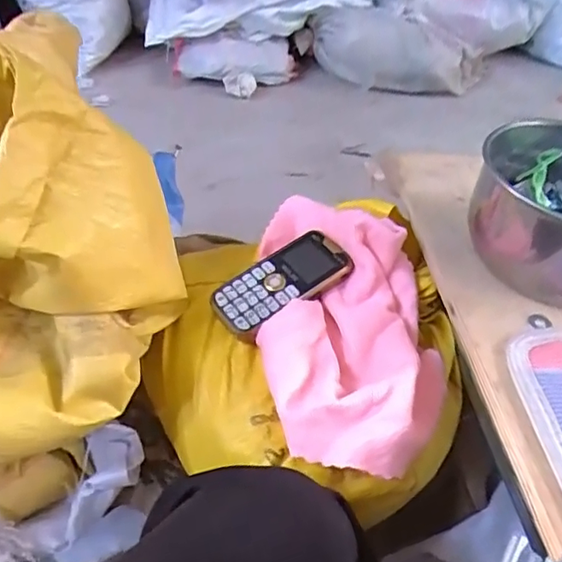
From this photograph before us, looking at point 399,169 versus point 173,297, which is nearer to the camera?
point 173,297

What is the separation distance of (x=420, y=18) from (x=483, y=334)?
95.74 inches

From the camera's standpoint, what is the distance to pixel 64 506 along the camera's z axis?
1.665 ft

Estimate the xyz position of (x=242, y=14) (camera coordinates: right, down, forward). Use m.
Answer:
(-0.149, -1.050, 2.171)

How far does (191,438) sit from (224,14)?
6.768 ft

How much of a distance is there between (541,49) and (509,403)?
2554 mm

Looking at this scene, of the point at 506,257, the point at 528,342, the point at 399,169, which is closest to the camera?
the point at 528,342

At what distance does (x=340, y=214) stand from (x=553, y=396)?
9.07 inches

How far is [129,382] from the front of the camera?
428 mm

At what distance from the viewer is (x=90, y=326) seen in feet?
1.404

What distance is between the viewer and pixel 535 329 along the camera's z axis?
42.2cm

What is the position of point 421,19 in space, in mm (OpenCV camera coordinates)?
(630, -1175, 2476)

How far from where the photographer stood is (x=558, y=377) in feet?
1.255

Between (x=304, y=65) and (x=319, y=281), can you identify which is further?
(x=304, y=65)

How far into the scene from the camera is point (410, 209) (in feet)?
1.869

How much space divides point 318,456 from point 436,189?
30.4cm

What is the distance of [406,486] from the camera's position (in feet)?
1.408

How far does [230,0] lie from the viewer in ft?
6.776

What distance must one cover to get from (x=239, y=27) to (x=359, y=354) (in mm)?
2102

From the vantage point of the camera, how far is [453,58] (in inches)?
87.62

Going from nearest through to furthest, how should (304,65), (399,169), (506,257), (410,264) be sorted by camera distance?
(506,257), (410,264), (399,169), (304,65)

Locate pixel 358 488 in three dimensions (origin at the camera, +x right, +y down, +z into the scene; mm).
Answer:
(59, 160, 424)
